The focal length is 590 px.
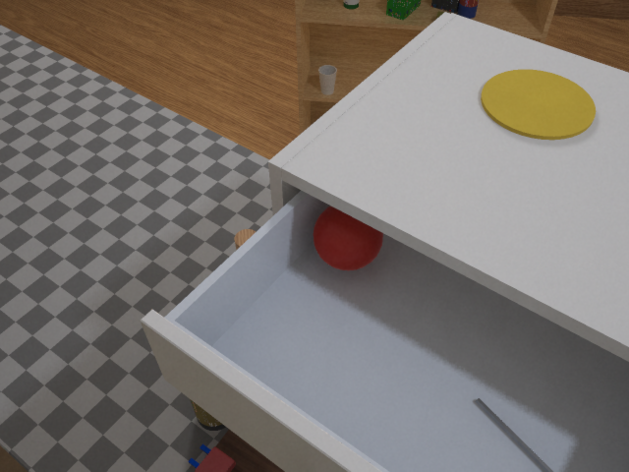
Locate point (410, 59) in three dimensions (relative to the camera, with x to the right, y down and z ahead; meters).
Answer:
(0.099, -0.182, 0.604)

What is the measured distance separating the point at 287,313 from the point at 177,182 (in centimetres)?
66.9

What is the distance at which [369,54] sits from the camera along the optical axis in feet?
7.233

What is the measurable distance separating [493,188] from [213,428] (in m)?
0.521

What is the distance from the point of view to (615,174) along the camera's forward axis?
0.488 metres

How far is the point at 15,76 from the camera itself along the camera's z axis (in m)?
1.361

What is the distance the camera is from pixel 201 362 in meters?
0.394

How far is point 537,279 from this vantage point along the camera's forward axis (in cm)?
41.7

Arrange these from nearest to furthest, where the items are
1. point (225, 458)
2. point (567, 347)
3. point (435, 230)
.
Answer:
point (435, 230)
point (567, 347)
point (225, 458)

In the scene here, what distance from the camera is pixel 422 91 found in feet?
1.858

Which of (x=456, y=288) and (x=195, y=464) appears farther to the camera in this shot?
(x=195, y=464)

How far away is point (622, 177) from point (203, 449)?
596 millimetres

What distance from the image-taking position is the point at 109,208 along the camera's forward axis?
3.547 ft

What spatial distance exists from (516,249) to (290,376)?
20.6cm

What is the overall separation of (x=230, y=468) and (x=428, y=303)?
0.393 metres

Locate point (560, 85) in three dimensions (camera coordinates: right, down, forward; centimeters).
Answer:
(23.9, -14.7, 56.6)

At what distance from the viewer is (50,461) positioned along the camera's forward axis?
0.779m

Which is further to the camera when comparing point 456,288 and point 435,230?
point 456,288

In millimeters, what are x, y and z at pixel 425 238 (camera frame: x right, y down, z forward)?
(84, 2, 443)

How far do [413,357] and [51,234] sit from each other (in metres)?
0.780

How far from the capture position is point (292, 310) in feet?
1.727

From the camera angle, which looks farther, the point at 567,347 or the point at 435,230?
the point at 567,347

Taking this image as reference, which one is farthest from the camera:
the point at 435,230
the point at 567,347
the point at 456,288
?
the point at 456,288
